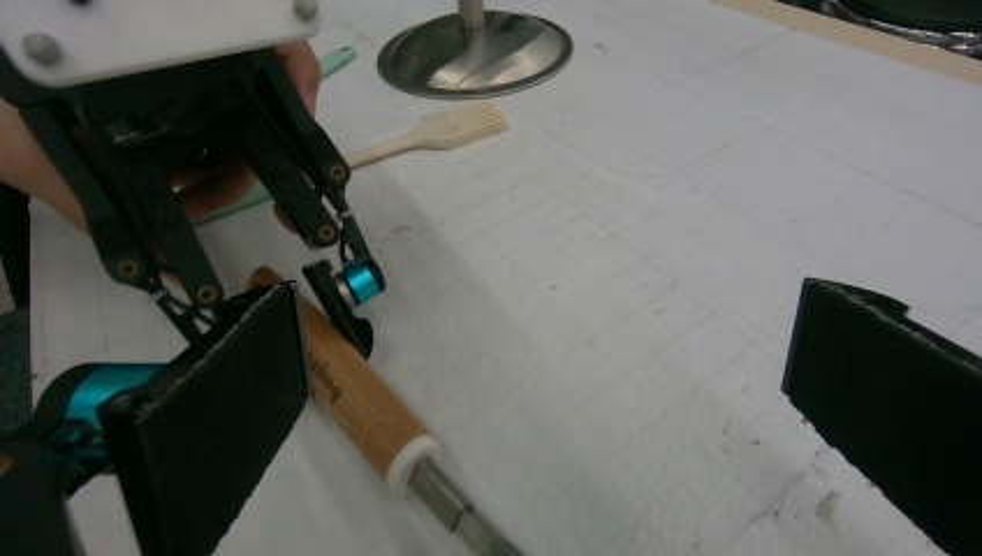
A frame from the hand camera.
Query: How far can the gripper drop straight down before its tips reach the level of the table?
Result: Approximately 7.5 centimetres.
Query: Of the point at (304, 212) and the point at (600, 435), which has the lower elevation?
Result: The point at (600, 435).
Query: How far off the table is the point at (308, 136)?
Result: Approximately 7.0 centimetres.
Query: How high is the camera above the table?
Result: Approximately 16.3 centimetres.
